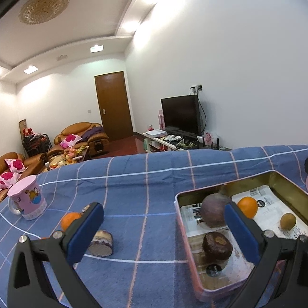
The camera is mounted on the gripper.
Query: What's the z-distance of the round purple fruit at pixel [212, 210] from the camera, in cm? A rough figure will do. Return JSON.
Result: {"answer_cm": 17}
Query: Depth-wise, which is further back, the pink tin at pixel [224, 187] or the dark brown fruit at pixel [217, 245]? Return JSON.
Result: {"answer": "pink tin"}
